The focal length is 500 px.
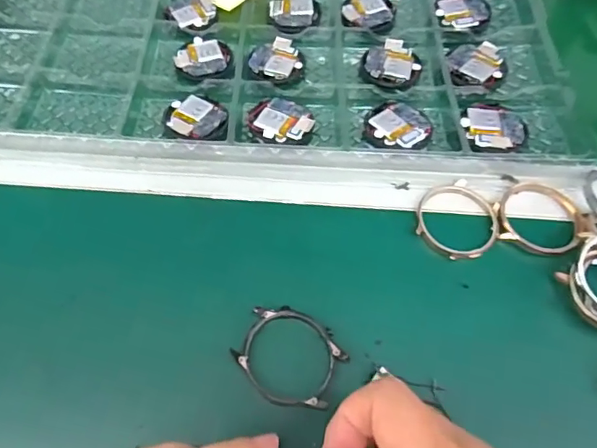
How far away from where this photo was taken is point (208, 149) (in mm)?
312

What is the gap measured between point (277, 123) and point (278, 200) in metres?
0.05

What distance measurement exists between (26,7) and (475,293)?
39.1cm

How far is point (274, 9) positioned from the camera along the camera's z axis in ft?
1.26

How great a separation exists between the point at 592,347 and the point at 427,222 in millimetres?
101

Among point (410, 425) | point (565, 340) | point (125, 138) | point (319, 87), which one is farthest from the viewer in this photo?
point (319, 87)

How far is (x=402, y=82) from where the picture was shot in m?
0.35

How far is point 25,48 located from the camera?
1.149ft

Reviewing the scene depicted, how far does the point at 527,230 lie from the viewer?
1.019 ft

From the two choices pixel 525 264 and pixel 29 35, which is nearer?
pixel 525 264

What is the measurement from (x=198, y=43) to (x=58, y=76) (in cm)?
10.5

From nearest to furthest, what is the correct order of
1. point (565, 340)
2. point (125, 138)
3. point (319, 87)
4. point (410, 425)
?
point (410, 425) < point (565, 340) < point (125, 138) < point (319, 87)

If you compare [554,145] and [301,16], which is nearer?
[554,145]

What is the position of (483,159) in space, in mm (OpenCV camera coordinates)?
(115, -42, 326)

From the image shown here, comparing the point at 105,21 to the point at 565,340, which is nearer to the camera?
the point at 565,340

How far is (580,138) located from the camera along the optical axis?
0.69 m

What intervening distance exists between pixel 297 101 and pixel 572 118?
508 millimetres

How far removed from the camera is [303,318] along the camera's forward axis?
26.5cm

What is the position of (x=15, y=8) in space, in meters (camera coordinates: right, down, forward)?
(-0.229, -0.175, 0.369)

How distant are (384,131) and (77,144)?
19.9cm

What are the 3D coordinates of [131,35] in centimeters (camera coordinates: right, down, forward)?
(-13.1, -14.8, 36.9)

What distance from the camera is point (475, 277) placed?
0.29 m

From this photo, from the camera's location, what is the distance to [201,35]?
36.4 cm
